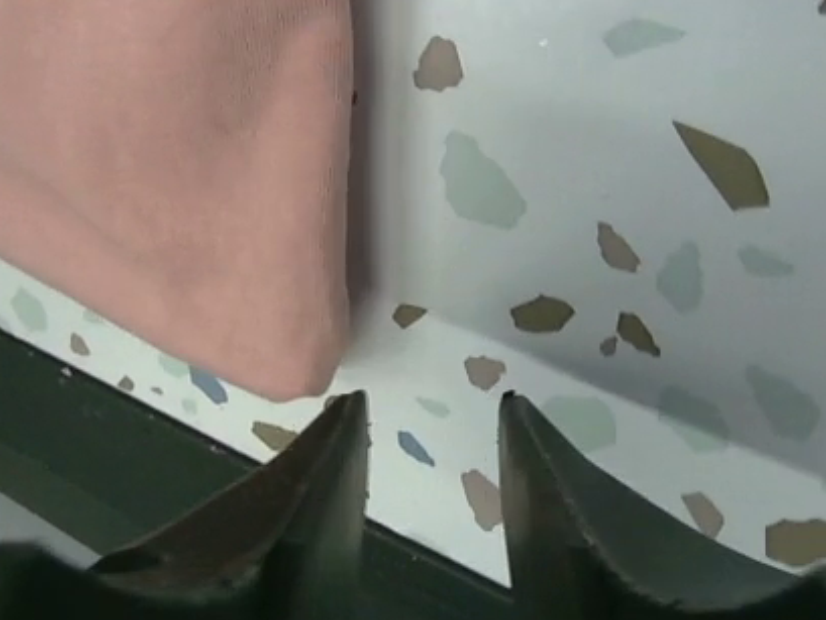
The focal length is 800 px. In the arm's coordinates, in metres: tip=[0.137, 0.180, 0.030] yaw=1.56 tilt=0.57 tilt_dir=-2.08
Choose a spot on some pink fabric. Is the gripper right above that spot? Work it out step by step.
Pink fabric: pixel (69, 25)
Where the gripper would land: (487, 338)
Offset right in the picture ≈ -0.077 m
Offset up in the picture ≈ 0.060 m
Picture right, in the arm's axes = (cos(yaw), sin(yaw)) = (cos(1.56), sin(1.56)) = (0.011, 1.000)
Picture up, in the arm's axes = (-sin(yaw), cos(yaw)) = (-1.000, 0.011)
Move = offset right * picture right + offset up * picture up = -0.077 * (0.011, 1.000) + 0.060 * (-1.000, 0.011) = (-0.061, -0.076) m
Goal = tip + move = (0.137, 0.180) + (-0.061, -0.076) = (0.076, 0.104) m
Distance to move = sqrt((-0.061)^2 + (-0.076)^2) = 0.097 m
Lined up (within 0.02 m)? 0.097 >= 0.02, so no
